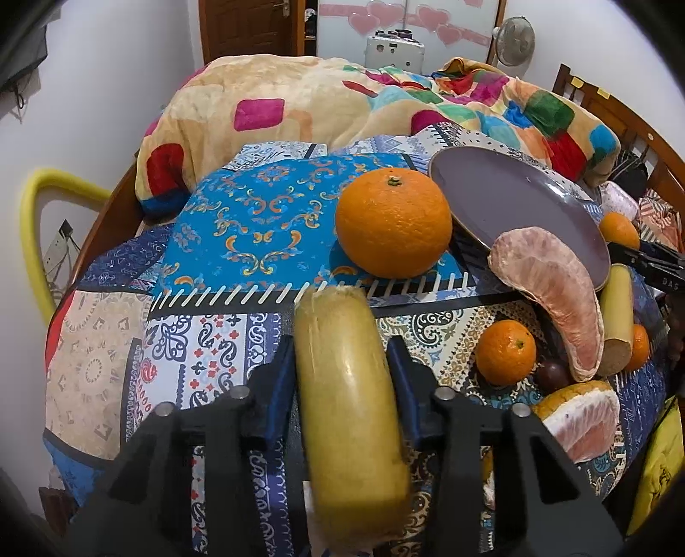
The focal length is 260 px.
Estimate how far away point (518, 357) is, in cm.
9.8
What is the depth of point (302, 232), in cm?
17.5
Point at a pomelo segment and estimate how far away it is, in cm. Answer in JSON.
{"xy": [552, 296], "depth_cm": 10.8}
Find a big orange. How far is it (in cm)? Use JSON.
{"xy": [394, 223], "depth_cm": 12.0}
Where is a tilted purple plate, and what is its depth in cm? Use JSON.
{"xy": [514, 206], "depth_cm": 19.9}
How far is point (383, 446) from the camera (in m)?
0.07
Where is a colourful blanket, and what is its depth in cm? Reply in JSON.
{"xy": [343, 103], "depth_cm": 40.3}
